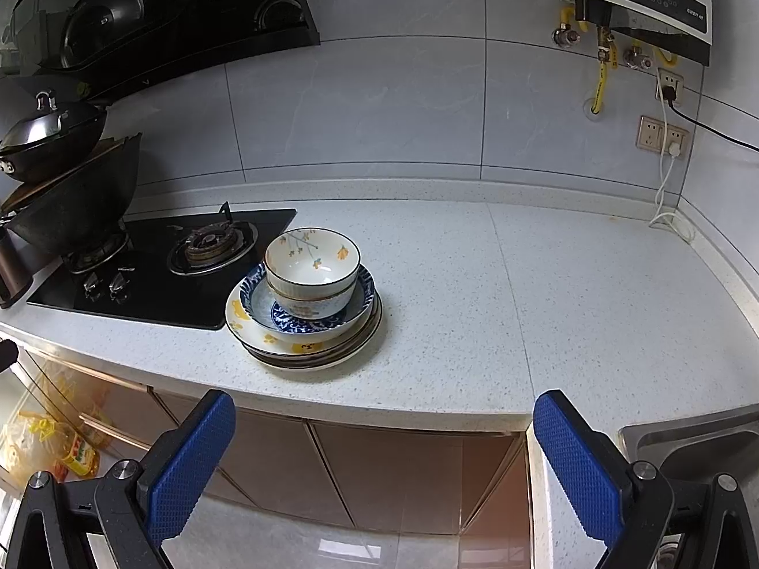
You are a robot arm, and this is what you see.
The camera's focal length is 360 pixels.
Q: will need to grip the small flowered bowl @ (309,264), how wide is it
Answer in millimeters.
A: Roughly 117 mm.
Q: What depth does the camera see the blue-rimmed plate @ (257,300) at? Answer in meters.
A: About 0.450 m.
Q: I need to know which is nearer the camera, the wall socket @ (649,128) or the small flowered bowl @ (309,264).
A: The small flowered bowl is nearer the lens.
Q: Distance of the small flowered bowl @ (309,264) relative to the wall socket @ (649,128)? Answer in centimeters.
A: 85.0 cm or so.
